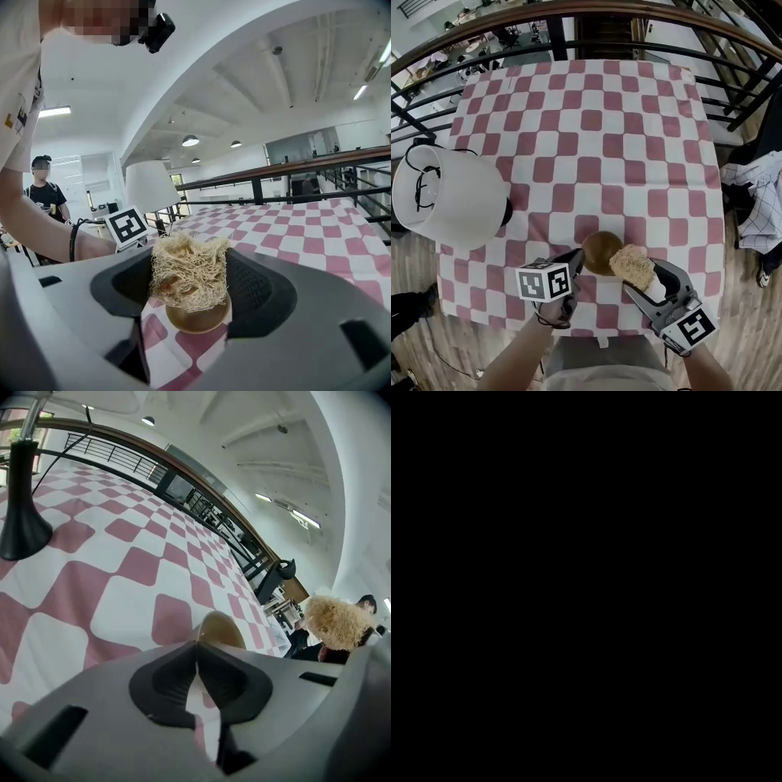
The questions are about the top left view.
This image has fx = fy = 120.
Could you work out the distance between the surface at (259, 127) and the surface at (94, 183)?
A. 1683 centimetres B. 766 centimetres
B. 766 centimetres

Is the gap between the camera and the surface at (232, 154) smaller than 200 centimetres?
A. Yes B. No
B. No

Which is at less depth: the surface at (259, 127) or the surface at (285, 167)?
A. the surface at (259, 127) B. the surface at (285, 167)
B. the surface at (285, 167)

